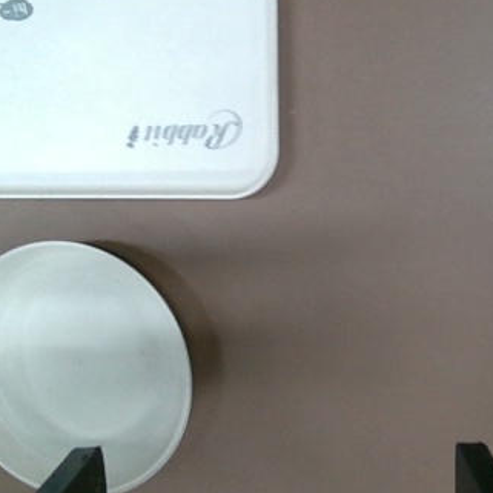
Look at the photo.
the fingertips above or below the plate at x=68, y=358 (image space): below
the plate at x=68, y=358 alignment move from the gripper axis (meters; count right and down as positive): -0.183, 0.068
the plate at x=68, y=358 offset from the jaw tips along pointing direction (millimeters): 295
